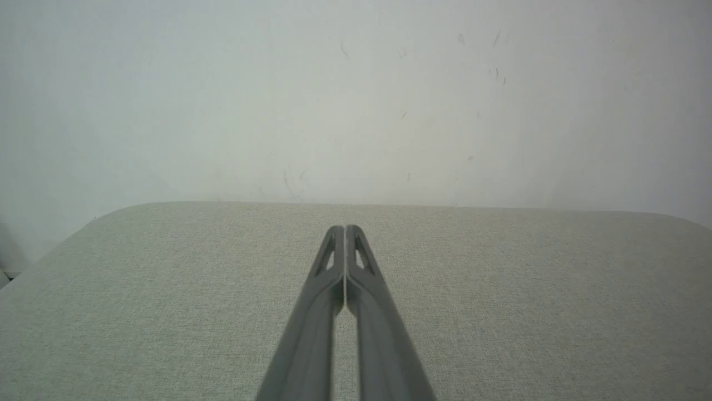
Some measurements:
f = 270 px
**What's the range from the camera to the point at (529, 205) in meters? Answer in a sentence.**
The distance between the lens and the point at (529, 205) is 0.644 metres.

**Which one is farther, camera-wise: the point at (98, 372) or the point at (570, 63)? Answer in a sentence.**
Looking at the point at (98, 372) and the point at (570, 63), the one further back is the point at (570, 63).

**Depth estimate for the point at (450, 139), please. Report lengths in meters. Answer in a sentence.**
The range from the camera to the point at (450, 139) is 0.554 metres.

